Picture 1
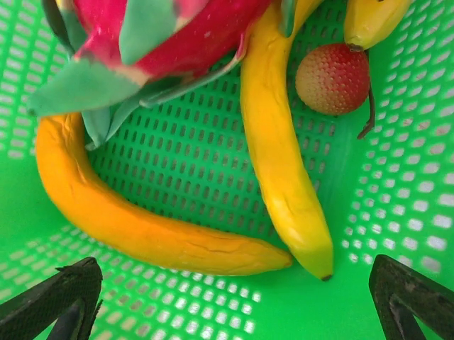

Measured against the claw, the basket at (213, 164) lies left.
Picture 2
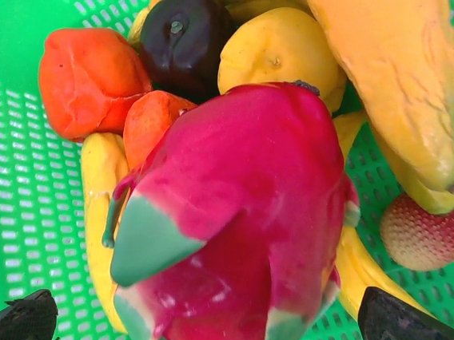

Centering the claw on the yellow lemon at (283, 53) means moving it 3.5 centimetres right and 6.8 centimetres up.
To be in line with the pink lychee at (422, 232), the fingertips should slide 9.8 centimetres right.
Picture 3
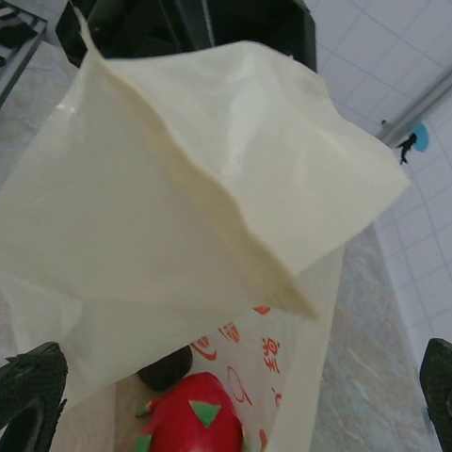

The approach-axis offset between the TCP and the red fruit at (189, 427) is 13.5 centimetres.
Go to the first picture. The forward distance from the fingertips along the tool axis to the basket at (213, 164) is 9.8 centimetres.
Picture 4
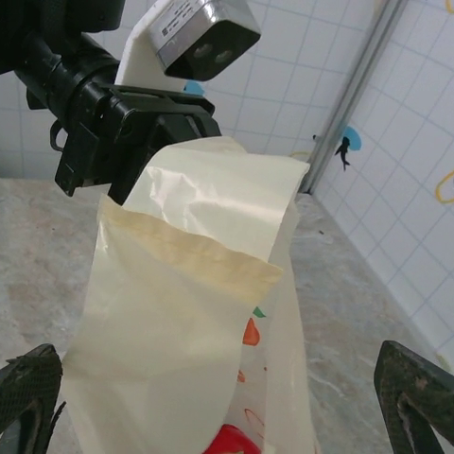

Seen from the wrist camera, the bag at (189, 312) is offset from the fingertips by 0.9 centimetres left.
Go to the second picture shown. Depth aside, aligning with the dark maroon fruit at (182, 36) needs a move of 1.4 centimetres left and 7.5 centimetres up.
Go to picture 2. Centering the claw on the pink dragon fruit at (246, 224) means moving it 1.2 centimetres right and 2.2 centimetres up.
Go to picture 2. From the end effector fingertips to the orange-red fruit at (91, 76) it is 15.0 centimetres.
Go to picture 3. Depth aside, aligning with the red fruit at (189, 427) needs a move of 4.3 centimetres left and 21.7 centimetres down.
